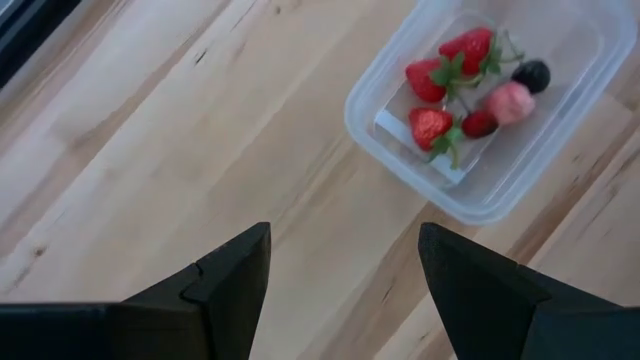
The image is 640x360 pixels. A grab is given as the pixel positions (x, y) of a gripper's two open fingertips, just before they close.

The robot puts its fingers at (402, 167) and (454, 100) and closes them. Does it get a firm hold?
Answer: No

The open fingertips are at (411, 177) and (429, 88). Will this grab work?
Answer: No

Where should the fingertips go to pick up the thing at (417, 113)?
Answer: [[385, 125], [468, 145]]

